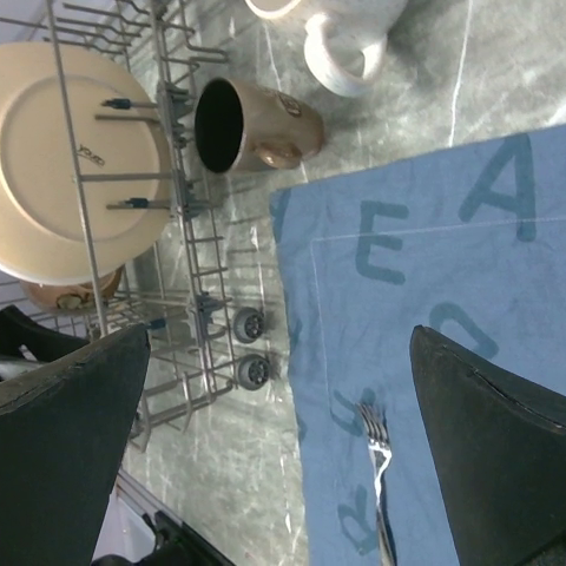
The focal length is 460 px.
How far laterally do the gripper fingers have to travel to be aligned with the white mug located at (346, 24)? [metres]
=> 0.034 m right
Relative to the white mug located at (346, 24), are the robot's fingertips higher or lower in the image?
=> lower
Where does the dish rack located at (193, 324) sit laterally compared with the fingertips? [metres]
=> 0.085 m left
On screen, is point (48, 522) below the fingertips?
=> yes
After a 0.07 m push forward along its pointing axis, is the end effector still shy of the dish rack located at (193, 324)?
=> yes
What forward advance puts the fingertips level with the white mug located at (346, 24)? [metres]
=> 0.203 m
